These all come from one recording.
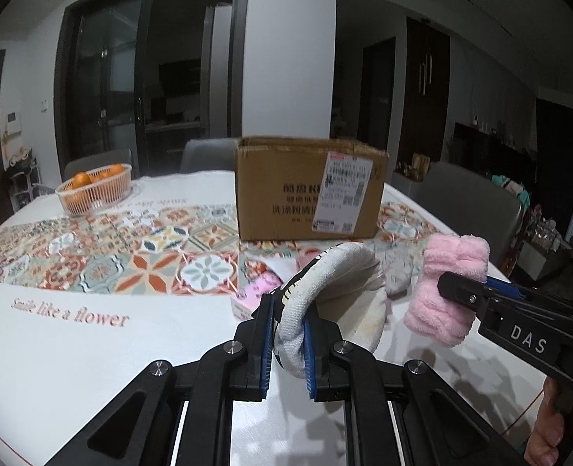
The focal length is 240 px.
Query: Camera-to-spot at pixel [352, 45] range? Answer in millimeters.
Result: The camera is 2823mm from the spot at pixel [352, 45].
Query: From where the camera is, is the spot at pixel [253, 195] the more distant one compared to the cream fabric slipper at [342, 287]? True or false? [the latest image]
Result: true
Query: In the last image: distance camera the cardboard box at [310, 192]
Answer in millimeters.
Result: I'd estimate 356mm.
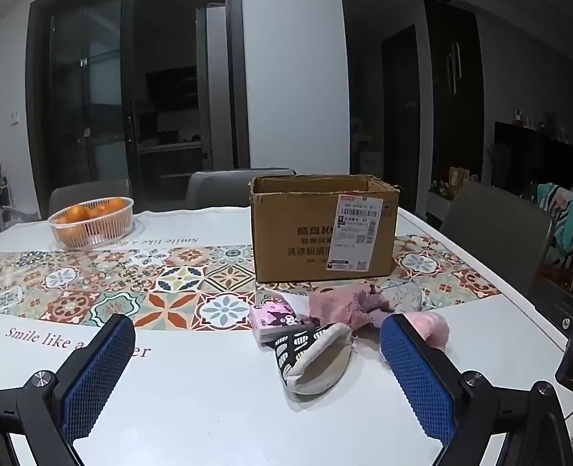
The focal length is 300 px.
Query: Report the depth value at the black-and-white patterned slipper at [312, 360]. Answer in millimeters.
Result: It's roughly 260mm from the lens.
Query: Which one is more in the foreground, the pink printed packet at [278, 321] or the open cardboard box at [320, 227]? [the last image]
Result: the pink printed packet
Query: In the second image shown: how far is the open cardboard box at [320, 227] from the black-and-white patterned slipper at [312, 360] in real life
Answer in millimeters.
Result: Roughly 234mm in a straight line.
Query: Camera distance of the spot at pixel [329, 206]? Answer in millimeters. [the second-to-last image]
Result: The depth is 371mm.
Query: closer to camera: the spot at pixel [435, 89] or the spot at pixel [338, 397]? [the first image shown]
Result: The spot at pixel [338, 397] is closest.
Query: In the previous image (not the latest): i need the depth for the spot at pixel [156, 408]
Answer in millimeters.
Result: It's 45mm away.
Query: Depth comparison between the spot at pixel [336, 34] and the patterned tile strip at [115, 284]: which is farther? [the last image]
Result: The spot at pixel [336, 34] is farther.
